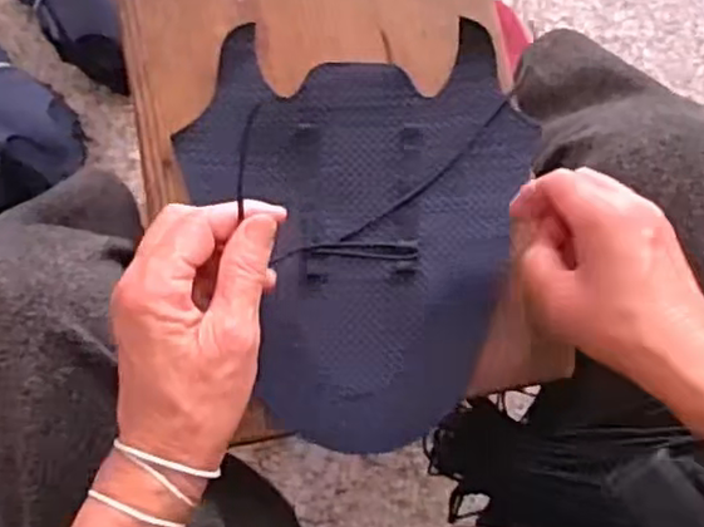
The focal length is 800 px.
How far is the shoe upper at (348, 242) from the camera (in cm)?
47.4
